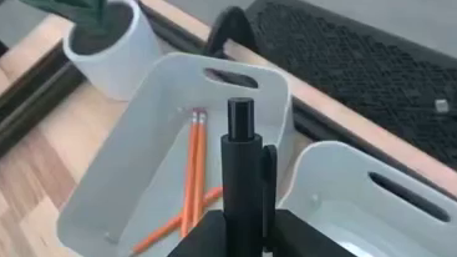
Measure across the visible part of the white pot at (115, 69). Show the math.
Physical size ≈ 9.2 cm
Edge pixels: (86, 77), (147, 20)
Apparent size = √((147 − 86)² + (77 − 20)²) = 83 px
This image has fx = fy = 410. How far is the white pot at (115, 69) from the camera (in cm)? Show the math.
Distance from the camera = focal length × physical size ÷ apparent size = 410 × 9.2 ÷ 83 = 45.4 cm
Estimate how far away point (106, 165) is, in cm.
35.5
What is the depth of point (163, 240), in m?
0.373
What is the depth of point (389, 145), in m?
0.328
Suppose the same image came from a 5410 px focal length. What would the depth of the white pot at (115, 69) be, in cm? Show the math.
Distance from the camera = focal length × physical size ÷ apparent size = 5410 × 9.2 ÷ 83 = 599.7 cm
